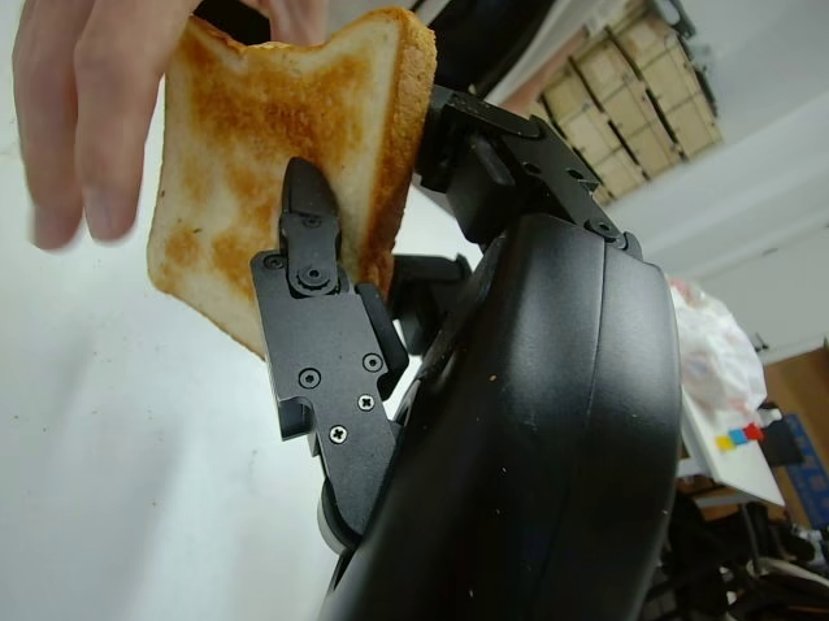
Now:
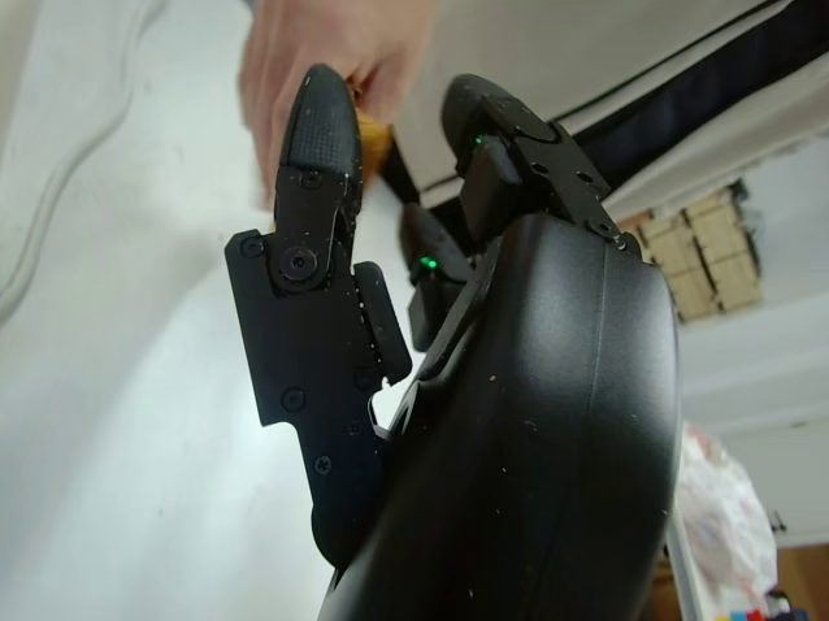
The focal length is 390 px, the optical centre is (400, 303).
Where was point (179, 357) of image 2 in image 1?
[119, 348]
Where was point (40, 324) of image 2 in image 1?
out of view
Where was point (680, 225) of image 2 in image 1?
[631, 79]
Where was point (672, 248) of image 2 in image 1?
[627, 105]
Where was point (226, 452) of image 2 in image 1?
[205, 428]
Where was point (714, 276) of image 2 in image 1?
[671, 125]
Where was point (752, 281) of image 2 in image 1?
[710, 121]
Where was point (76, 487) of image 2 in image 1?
[48, 509]
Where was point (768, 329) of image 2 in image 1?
[730, 166]
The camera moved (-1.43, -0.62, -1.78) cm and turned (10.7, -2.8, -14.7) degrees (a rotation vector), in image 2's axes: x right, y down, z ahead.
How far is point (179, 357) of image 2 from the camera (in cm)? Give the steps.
Match in image 1: (119, 348)
Lens distortion: small
With the camera's turn undone = (119, 348) rotated by (-10.7, 2.8, 14.7) degrees = (130, 350)
Parallax in x = 130 - 179 = -49 px
Pixels from centre = 130 - 400 = -270 px
Depth = (focal length * move right - pixels from centre * move ahead) / parallax = (390 * (-1.43) - (-270) * (-1.78)) / (-49) = (-557.7 - 480.6) / (-49) = -1038.3 / (-49) = 21.2 cm
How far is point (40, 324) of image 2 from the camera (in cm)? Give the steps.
Match in image 1: out of view, so can't triangulate
Depth ≈ 16.5 cm
